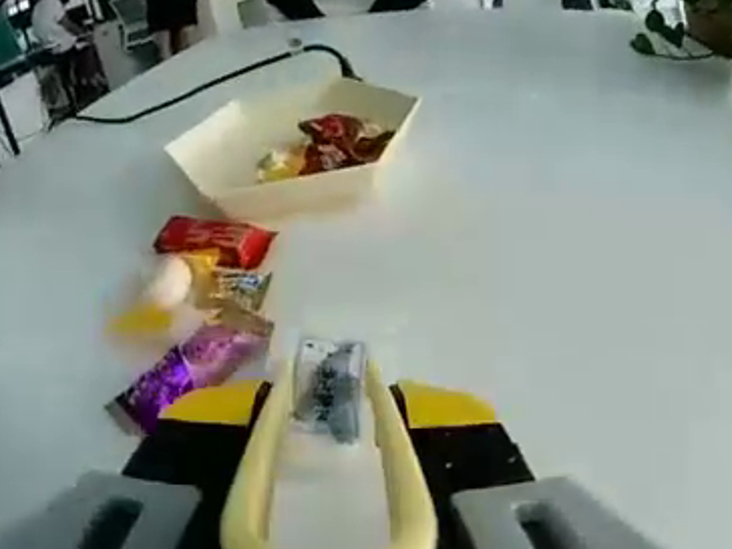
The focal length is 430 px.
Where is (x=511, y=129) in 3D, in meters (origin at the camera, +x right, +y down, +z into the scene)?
(0.129, -0.120, 0.337)

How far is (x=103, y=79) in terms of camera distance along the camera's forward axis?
3324 mm

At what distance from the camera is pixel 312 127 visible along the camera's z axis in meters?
0.305

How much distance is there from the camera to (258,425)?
0.085 metres

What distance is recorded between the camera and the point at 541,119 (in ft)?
1.130

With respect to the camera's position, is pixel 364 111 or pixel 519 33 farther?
pixel 519 33

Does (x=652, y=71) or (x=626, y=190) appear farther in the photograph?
(x=652, y=71)

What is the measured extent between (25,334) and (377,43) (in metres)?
0.633

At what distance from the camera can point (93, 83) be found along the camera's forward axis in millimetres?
3360

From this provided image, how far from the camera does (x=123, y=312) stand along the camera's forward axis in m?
0.214

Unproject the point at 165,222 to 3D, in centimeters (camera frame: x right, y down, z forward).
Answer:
(-15.0, -3.5, 29.2)

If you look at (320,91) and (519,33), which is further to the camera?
(519,33)

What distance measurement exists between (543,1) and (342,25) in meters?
2.008

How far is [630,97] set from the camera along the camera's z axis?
36.4 centimetres

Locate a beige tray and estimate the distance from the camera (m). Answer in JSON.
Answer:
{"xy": [218, 159], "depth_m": 0.345}

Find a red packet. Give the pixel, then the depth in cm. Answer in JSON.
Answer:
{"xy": [218, 240], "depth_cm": 24.7}

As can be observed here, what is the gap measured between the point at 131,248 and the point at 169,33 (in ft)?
10.764

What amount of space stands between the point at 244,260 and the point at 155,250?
0.072 m

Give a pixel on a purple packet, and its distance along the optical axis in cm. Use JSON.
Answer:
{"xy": [184, 371], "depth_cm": 17.1}

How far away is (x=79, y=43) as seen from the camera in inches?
115.36
